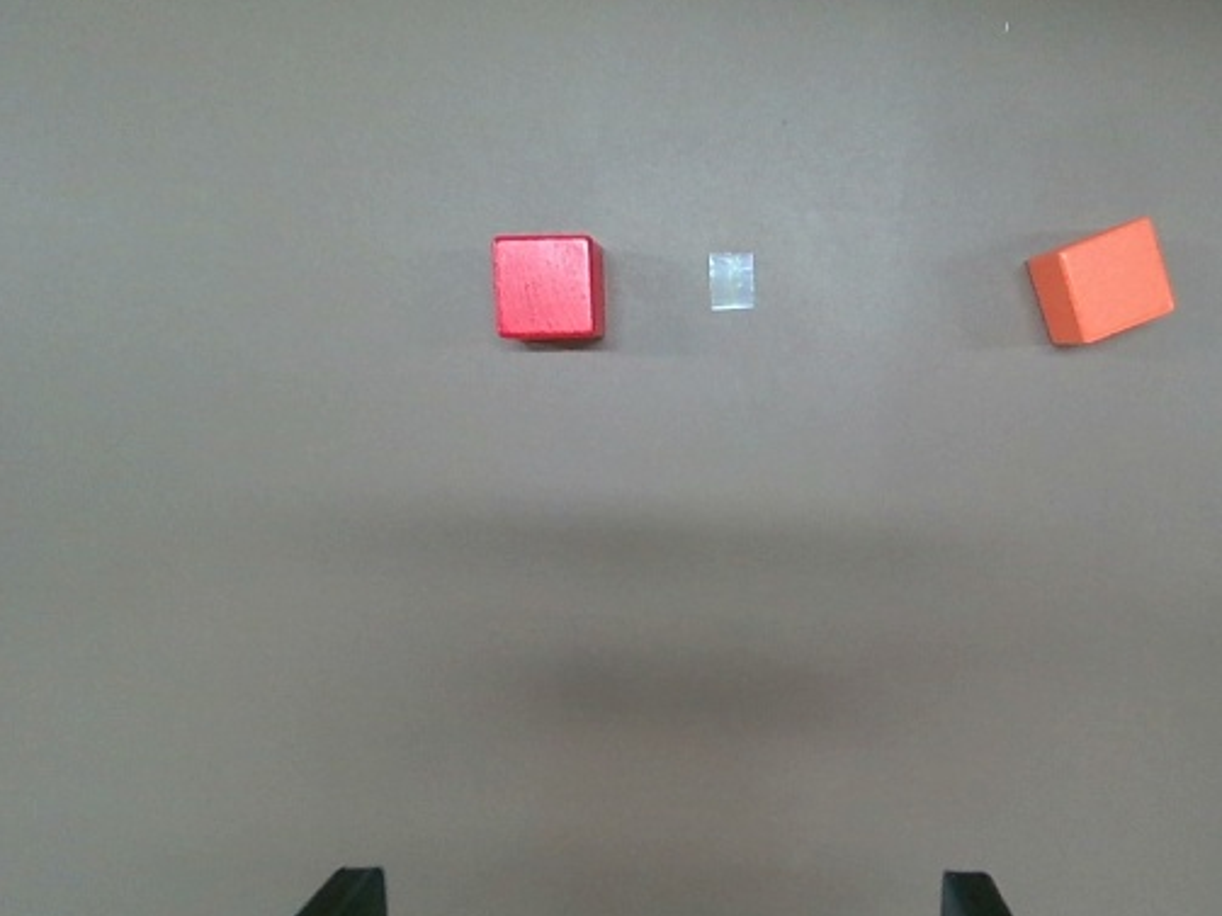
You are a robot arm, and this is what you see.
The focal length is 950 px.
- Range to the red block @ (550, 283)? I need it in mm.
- 474 mm
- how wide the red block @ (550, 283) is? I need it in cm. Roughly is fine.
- 5 cm
